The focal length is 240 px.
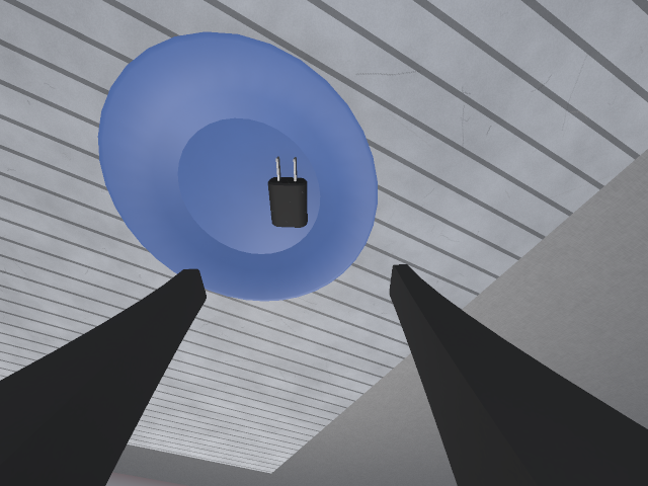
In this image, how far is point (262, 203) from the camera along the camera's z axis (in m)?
0.210

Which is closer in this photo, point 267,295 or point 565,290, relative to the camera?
point 267,295

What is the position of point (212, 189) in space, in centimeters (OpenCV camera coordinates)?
(-9.4, -4.5, 20.6)

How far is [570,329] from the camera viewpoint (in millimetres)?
1318

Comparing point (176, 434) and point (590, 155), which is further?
point (176, 434)

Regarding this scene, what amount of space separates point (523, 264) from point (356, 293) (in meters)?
1.202

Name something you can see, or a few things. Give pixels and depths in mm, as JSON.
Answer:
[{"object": "plate", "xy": [219, 162], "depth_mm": 193}, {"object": "plug", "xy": [288, 199], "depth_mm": 190}]

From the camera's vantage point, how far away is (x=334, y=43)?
0.507 ft

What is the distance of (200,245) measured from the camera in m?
0.231

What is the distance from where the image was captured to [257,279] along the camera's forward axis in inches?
9.60

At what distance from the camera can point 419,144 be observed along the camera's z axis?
0.185 meters

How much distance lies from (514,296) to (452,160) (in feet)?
4.450

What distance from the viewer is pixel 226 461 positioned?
563mm

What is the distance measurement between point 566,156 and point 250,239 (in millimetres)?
265

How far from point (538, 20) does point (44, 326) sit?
1.889 feet

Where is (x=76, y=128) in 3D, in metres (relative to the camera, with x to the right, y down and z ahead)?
(-0.189, -0.088, 0.187)

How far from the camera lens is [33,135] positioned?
0.191 m

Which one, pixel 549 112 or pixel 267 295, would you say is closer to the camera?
pixel 549 112
